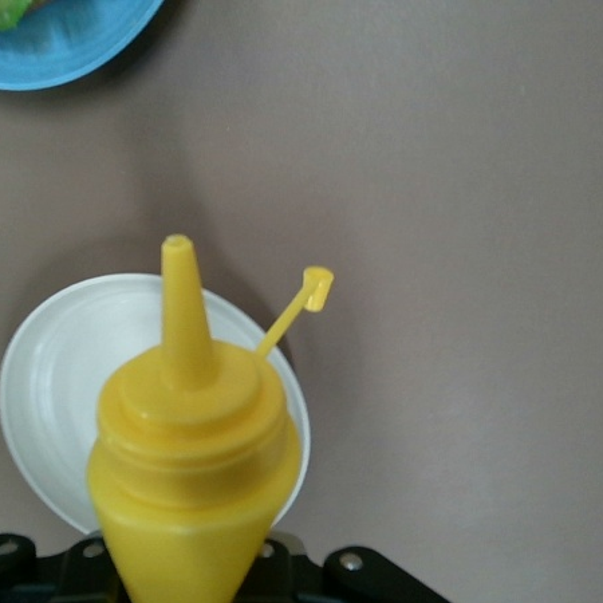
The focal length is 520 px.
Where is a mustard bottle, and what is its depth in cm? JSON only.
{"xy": [192, 454], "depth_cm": 8.6}
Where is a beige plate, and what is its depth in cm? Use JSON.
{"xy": [50, 387], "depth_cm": 34.2}
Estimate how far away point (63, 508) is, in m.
0.352
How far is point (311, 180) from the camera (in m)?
0.285
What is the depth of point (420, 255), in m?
0.286
